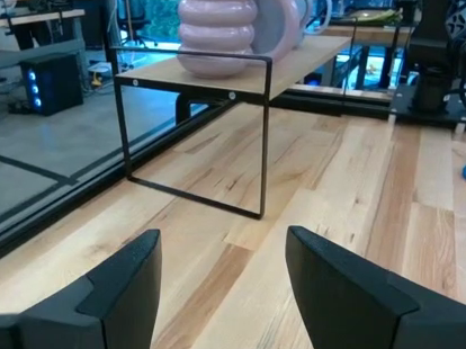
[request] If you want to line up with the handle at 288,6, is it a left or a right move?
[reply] right
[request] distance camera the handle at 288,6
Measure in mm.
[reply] around 366 mm
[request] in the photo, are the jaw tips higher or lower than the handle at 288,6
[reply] lower
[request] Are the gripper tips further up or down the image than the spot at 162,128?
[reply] down
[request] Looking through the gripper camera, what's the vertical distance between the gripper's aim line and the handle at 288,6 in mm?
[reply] 96 mm up
